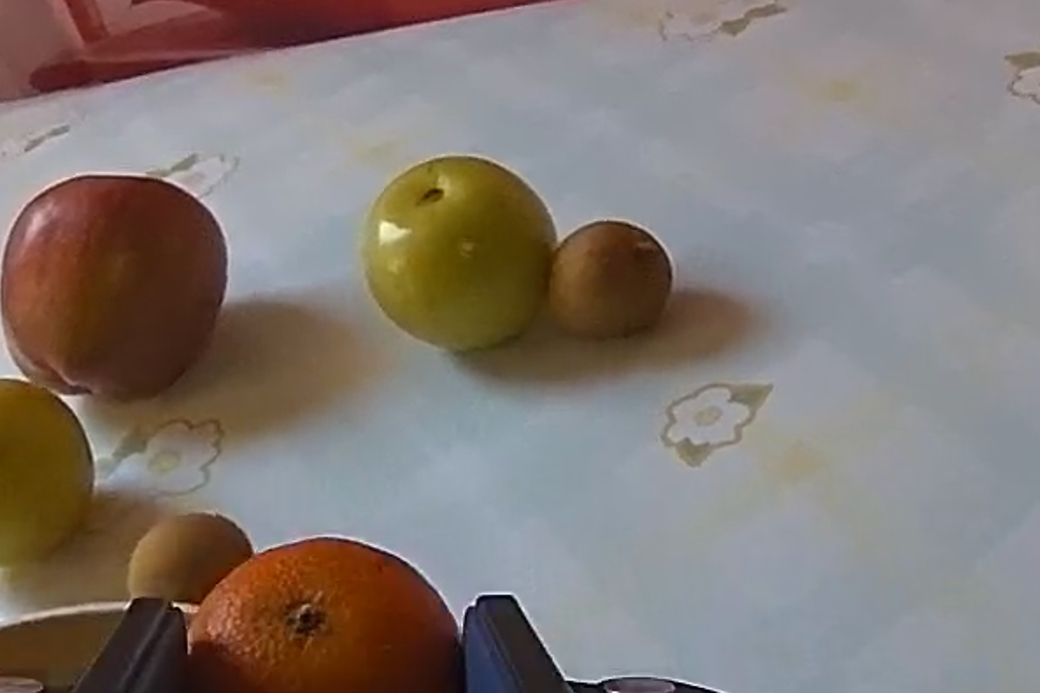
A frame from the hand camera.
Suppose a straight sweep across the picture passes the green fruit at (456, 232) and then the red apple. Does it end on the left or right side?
left

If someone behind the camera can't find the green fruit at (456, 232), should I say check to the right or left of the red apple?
right

